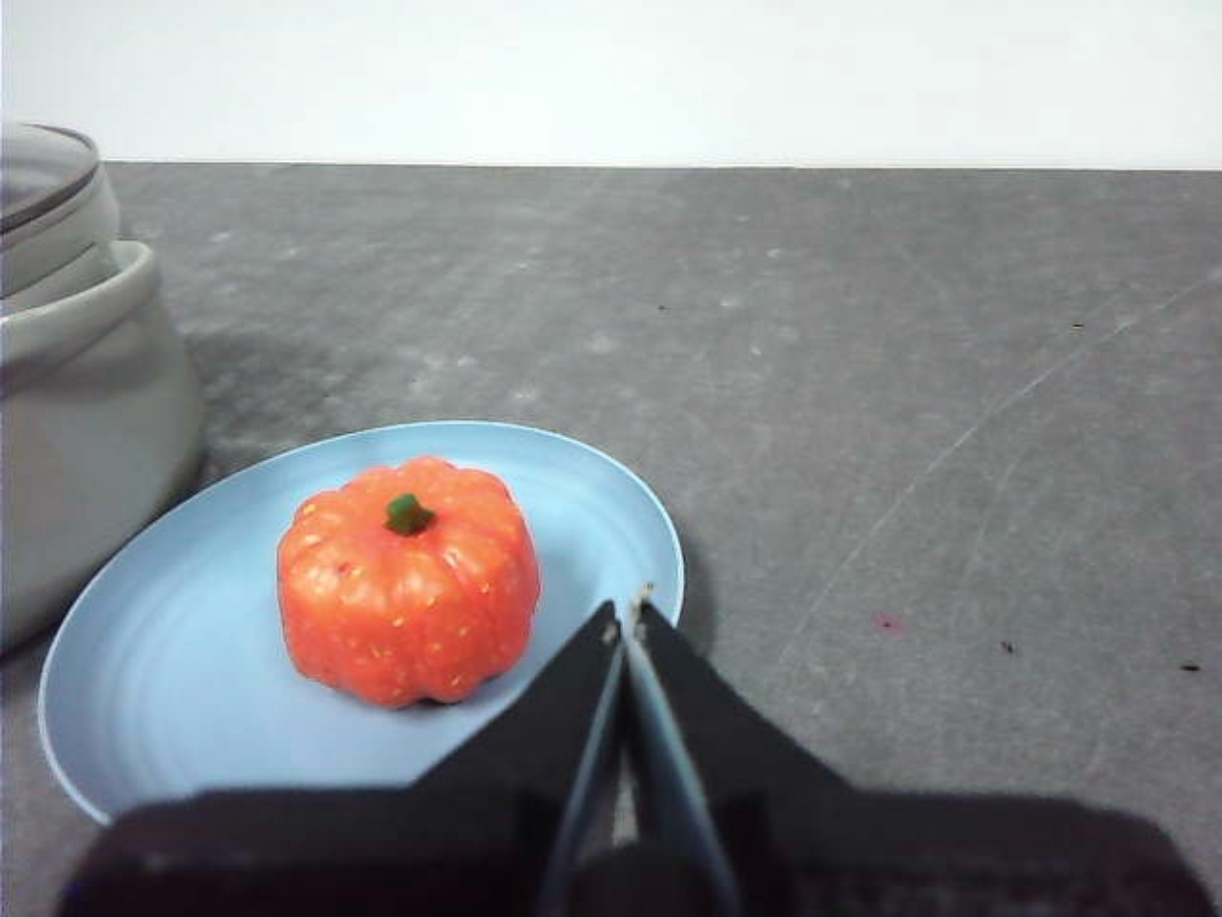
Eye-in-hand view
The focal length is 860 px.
I want to know how far the orange pumpkin @ (405, 575) is from the camera.
1) 240 mm
2) 136 mm
1) 240 mm
Set the gripper width for the orange pumpkin @ (405, 575): how wide is it?
1) 20 mm
2) 142 mm
3) 74 mm
4) 39 mm
3) 74 mm
If I drew a straight line from the orange pumpkin @ (405, 575) to the blue plate @ (170, 667), how long would it be?
1) 45 mm
2) 162 mm
3) 69 mm
4) 106 mm
4) 106 mm
